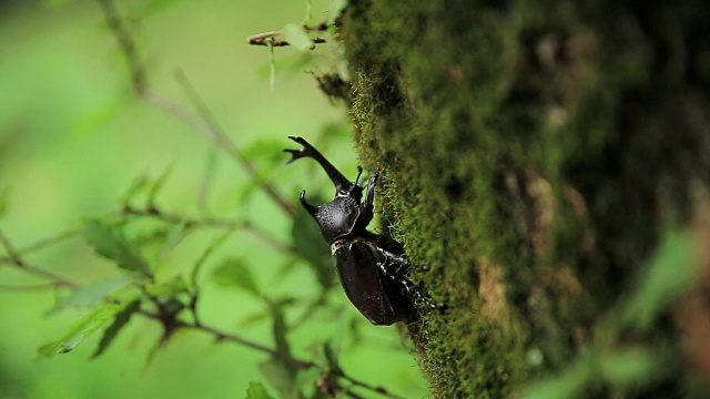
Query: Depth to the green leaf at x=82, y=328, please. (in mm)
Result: 368 millimetres
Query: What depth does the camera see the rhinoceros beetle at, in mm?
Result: 388 millimetres
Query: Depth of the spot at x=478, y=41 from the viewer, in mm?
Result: 274 millimetres
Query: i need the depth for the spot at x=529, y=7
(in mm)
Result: 266 millimetres
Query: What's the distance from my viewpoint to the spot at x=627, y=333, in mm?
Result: 270 millimetres
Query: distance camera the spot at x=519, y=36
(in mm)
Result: 268 millimetres
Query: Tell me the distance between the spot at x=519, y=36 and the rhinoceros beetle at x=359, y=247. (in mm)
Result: 137 millimetres
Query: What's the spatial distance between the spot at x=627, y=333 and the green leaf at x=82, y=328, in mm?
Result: 180 millimetres
